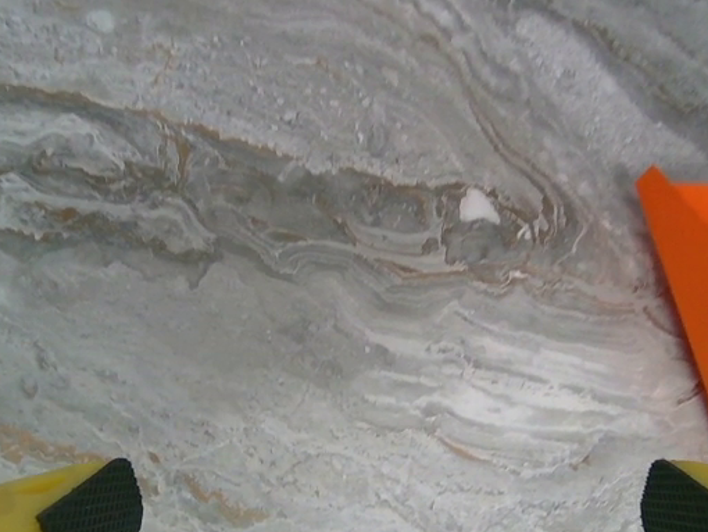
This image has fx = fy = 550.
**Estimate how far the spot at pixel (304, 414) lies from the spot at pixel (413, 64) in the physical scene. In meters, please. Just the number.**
0.176

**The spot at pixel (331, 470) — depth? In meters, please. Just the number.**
0.207

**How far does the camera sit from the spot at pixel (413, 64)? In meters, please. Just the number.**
0.272

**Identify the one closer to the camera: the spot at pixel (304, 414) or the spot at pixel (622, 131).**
spot at pixel (304, 414)

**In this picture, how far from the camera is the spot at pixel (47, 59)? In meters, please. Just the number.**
0.219

